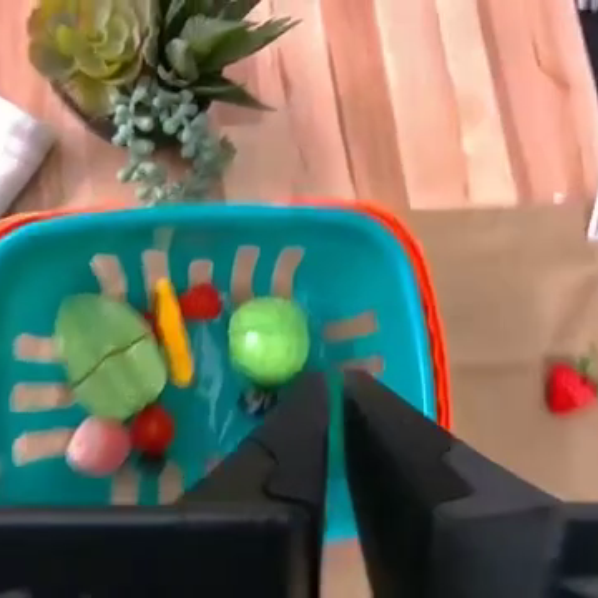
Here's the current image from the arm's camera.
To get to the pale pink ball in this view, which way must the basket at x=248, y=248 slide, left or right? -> left
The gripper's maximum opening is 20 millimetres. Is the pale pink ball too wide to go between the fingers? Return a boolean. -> true
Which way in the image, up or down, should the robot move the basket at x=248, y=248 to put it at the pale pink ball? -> down
